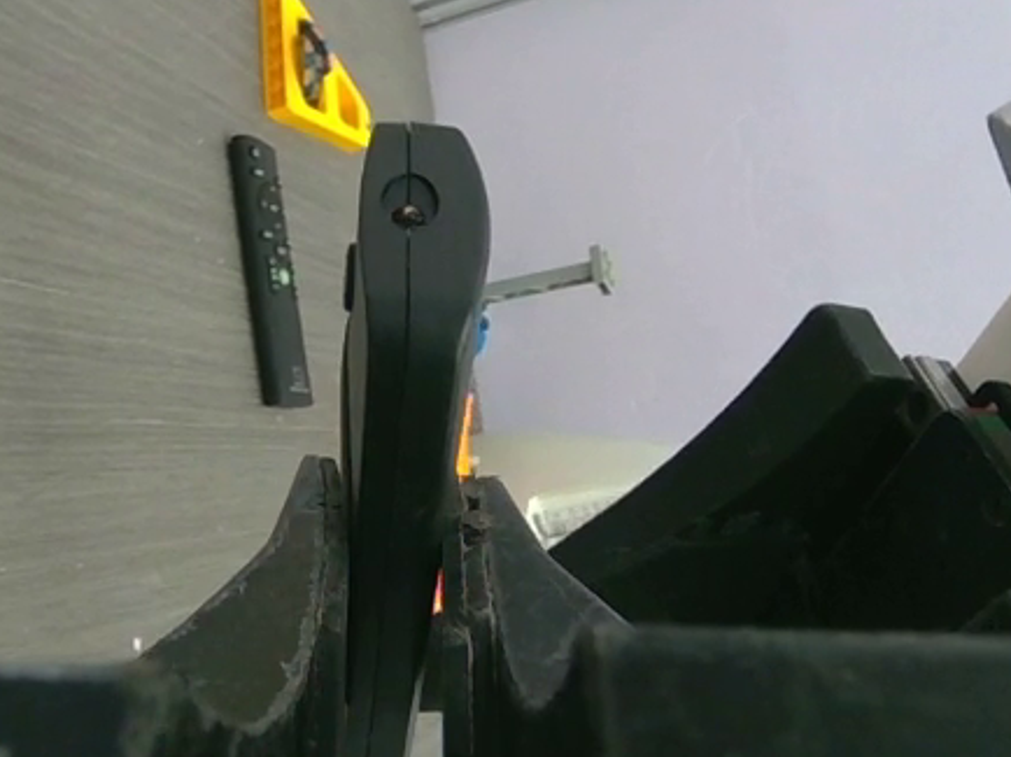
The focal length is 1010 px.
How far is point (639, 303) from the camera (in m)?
0.909
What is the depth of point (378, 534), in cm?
10.9
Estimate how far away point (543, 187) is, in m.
0.950
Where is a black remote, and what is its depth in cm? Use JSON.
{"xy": [252, 161], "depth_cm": 55.7}
